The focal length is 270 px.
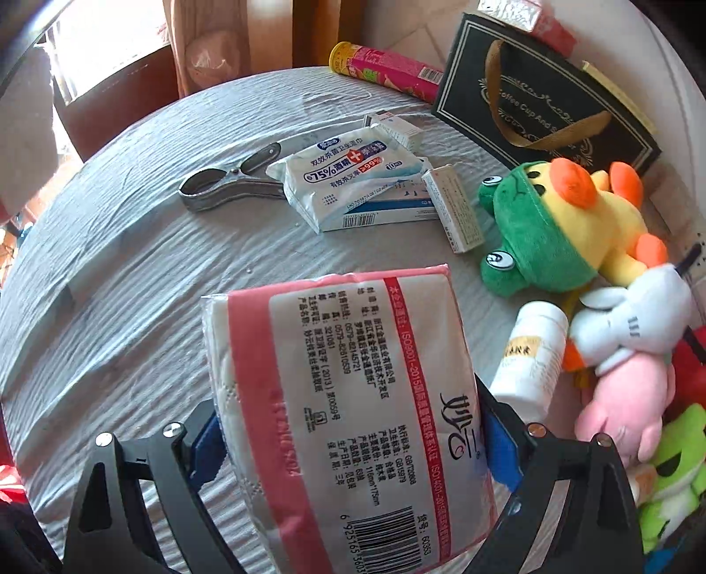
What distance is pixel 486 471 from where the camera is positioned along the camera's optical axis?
0.250ft

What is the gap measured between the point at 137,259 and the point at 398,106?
40.0cm

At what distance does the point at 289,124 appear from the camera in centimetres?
29.1

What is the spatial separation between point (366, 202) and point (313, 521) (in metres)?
0.21

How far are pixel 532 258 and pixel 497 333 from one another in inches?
2.61

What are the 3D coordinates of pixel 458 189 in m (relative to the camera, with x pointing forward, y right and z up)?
(0.206, 0.090, 0.095)

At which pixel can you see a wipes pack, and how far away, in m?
(354, 172), 0.207 m

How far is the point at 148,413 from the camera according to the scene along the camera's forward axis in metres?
0.15

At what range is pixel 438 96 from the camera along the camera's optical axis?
301 millimetres

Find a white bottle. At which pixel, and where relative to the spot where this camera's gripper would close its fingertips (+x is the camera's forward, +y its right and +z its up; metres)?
(529, 353), offset (0.021, 0.117, 0.001)

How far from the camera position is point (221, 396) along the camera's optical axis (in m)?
0.07

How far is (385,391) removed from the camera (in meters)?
0.08

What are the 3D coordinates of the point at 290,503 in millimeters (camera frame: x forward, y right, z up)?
(64, -19, -61)

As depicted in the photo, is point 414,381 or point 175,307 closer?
point 414,381

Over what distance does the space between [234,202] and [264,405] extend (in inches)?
8.48

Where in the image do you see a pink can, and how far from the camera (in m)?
(384, 70), 0.318 m

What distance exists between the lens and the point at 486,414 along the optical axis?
8.2 centimetres

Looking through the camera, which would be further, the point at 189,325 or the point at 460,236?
the point at 460,236

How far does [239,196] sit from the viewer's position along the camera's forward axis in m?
0.22

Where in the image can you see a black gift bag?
(542, 102)

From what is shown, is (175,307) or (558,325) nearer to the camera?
(558,325)
